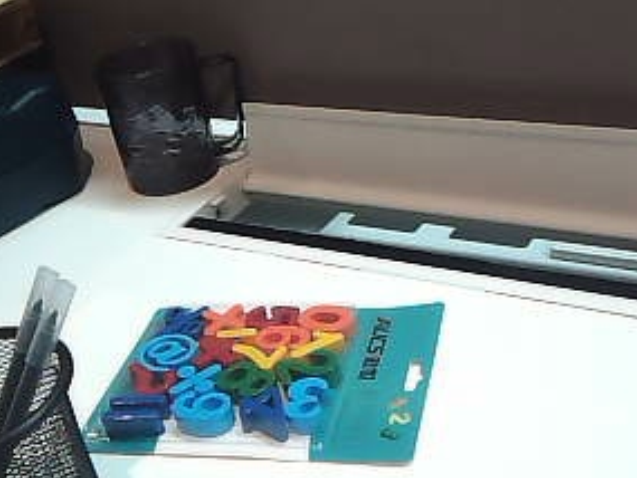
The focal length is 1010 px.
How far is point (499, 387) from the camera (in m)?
0.504
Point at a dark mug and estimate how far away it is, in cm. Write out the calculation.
Position in the image: (164, 112)
Edge pixels: (156, 38), (200, 184)
Span in the image = √((200 − 156)² + (184 − 38)²) = 152 px
Real span ≈ 11.5 cm
Distance = focal length × real span ÷ span in the image = 1010 × 11.5 ÷ 152 = 76.4 cm
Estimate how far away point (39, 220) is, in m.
0.773
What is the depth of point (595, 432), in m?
0.465
